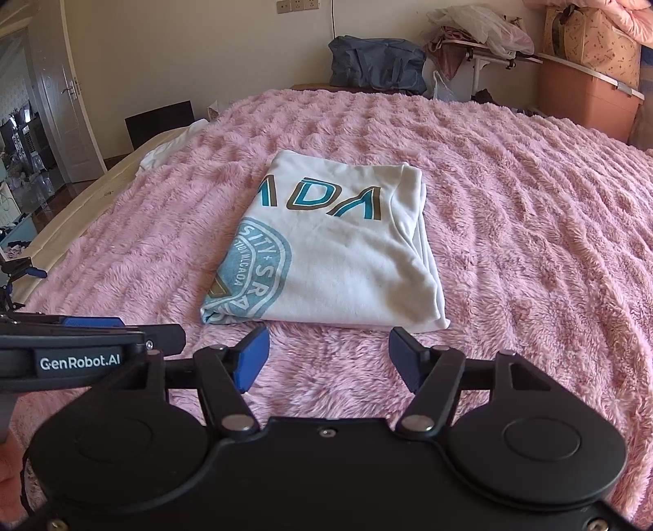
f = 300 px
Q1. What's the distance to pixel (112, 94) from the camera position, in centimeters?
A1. approx. 171.3 cm

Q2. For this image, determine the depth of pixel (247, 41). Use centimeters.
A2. approx. 148.3 cm

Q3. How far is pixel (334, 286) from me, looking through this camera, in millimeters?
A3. approx. 288 mm

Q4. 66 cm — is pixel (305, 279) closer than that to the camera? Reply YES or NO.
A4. YES

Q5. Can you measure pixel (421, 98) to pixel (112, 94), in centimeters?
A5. approx. 240.4 cm

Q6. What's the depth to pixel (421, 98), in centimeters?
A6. approx. 86.9 cm

